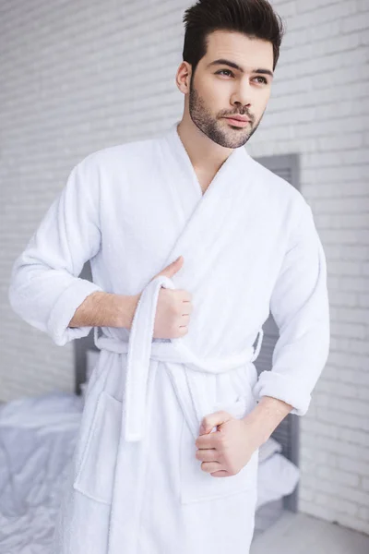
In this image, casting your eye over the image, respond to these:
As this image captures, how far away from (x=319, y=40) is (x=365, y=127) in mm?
503

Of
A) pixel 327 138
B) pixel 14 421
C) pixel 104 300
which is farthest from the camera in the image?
pixel 14 421

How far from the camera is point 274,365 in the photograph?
120 centimetres

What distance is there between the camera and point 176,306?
1035 millimetres

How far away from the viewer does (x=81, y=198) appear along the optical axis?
1.13 m

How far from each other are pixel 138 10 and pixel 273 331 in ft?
7.14

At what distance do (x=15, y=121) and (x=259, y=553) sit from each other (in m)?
3.62

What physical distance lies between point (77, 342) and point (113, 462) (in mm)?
2755

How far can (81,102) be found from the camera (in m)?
3.74

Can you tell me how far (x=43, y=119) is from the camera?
159 inches

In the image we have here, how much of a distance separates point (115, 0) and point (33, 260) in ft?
9.70

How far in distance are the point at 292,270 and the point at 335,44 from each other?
1725 mm

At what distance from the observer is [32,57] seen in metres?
4.08

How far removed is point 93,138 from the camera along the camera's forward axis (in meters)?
3.67

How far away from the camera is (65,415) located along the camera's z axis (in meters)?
3.27

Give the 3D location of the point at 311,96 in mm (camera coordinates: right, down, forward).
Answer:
(626, -891, 2592)

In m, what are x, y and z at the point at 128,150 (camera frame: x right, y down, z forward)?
(-0.13, -0.29, 1.21)

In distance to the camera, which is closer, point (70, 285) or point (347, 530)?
point (70, 285)

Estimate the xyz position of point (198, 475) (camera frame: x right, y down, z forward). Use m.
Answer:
(0.03, 0.42, 1.10)

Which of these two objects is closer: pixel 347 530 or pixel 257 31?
pixel 257 31

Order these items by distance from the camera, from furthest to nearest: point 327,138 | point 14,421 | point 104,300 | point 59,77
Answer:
point 59,77 > point 14,421 > point 327,138 > point 104,300

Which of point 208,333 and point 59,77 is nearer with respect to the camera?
point 208,333

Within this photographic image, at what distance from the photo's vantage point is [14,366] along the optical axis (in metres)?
4.39
